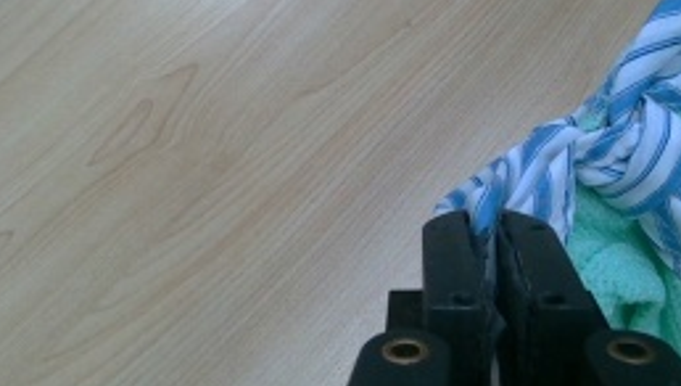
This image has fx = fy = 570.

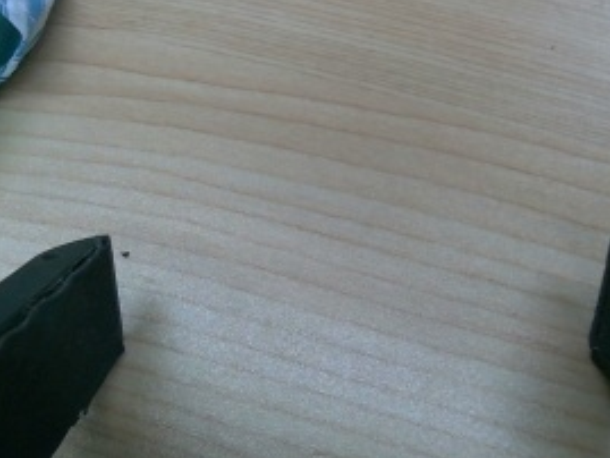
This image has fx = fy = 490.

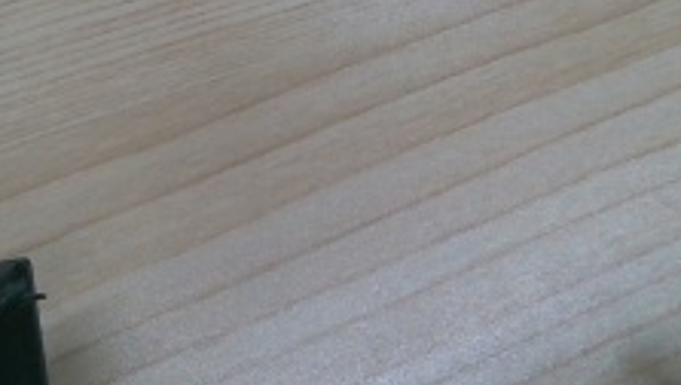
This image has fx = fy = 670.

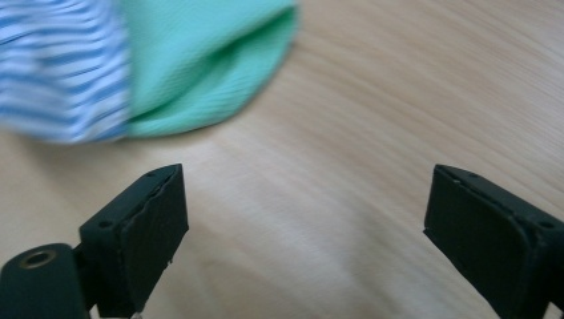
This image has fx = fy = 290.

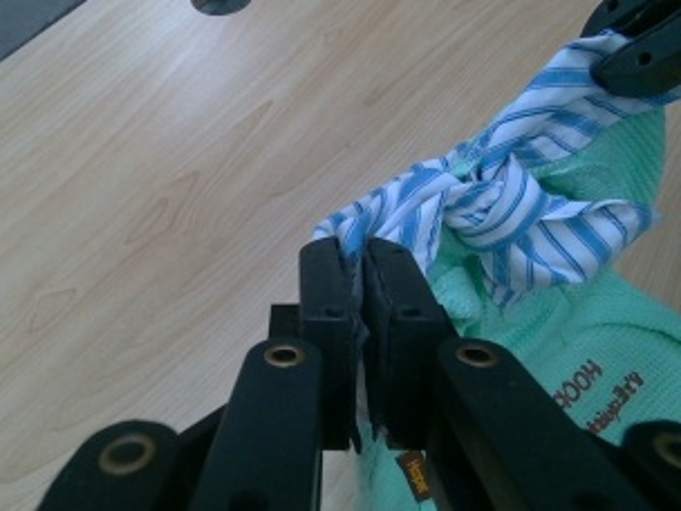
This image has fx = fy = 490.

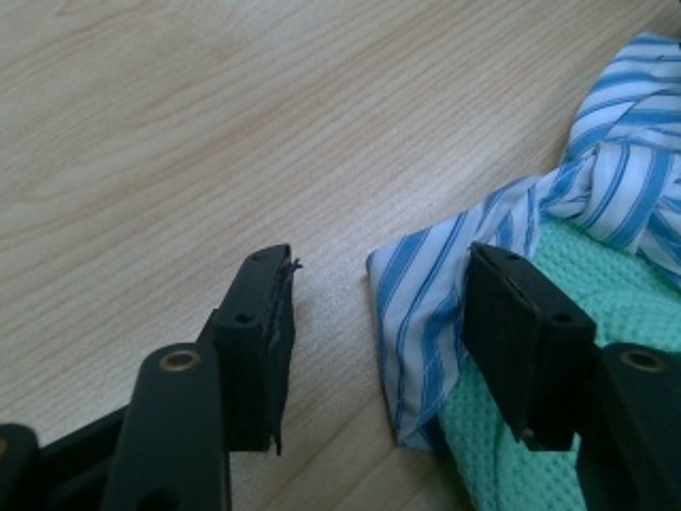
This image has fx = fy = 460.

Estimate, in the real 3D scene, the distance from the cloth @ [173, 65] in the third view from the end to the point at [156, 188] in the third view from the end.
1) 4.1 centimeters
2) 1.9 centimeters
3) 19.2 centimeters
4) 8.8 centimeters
4) 8.8 centimeters
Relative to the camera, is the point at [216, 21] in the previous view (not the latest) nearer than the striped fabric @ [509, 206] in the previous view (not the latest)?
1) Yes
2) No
2) No
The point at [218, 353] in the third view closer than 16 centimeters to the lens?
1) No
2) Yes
2) Yes
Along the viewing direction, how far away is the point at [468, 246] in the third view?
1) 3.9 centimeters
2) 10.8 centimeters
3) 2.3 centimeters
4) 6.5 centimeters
2) 10.8 centimeters
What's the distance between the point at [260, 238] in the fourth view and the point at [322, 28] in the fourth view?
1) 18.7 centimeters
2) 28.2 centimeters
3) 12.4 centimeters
3) 12.4 centimeters
